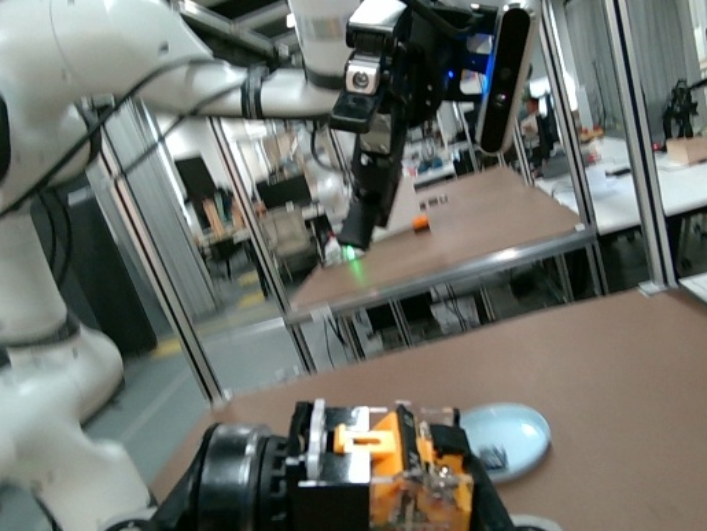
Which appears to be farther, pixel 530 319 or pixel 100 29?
pixel 530 319

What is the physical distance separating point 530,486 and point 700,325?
51.9 cm

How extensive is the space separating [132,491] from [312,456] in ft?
2.31

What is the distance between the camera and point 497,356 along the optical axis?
1143 mm

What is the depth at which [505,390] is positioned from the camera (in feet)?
3.26

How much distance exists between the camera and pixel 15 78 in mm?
544

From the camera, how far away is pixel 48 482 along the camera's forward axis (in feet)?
2.09

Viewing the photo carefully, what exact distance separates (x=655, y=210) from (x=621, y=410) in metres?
0.55

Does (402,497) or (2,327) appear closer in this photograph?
(402,497)

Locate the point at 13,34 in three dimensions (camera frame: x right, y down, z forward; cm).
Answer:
(-32.5, -22.0, 53.0)

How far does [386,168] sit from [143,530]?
1.109 feet

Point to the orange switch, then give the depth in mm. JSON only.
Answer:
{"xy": [385, 505], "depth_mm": 116}

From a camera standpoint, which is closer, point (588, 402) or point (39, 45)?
point (39, 45)

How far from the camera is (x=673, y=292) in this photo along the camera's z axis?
3.737 ft

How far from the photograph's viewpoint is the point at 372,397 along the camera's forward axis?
1156mm

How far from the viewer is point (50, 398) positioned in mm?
633

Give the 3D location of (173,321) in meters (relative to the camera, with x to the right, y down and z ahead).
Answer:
(-0.437, 0.138, 1.311)

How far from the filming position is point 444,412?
13.9 cm
